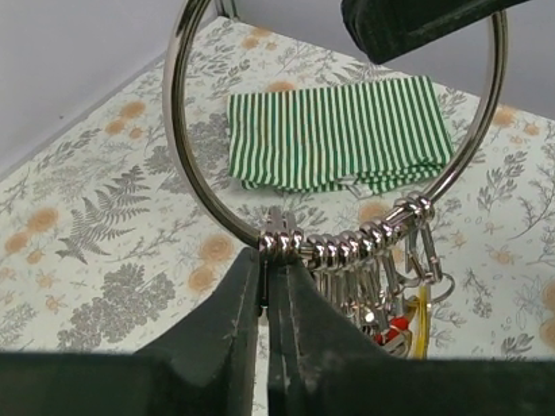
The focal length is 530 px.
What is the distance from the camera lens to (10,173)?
725 mm

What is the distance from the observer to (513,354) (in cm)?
47.4

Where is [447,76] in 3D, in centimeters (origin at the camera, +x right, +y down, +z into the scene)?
(24.3, -18.8, 74.5)

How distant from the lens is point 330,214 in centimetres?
60.2

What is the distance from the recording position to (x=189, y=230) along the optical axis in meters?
0.615

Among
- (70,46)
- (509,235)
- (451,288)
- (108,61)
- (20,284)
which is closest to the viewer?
(451,288)

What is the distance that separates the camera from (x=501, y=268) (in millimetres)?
531

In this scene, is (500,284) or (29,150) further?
(29,150)

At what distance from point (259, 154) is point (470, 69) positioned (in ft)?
1.064

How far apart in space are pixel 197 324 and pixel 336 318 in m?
0.024

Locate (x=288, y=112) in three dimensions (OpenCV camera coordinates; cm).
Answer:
(1.5, -12.8, 70.6)

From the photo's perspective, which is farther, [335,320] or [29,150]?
[29,150]

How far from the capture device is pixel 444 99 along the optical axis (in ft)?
2.305

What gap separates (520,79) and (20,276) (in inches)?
26.76

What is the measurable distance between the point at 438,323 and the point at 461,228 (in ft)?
0.387

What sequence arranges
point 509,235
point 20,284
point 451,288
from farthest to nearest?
point 20,284 > point 509,235 > point 451,288

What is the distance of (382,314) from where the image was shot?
15.3 centimetres

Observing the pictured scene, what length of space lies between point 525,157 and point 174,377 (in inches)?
25.87

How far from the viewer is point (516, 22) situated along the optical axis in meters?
0.653

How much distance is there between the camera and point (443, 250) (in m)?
0.553

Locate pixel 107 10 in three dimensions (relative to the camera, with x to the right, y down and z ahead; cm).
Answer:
(-25.5, -29.6, 77.5)

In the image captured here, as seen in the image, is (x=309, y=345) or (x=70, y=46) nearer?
(x=309, y=345)

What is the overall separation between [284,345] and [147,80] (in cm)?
80.0
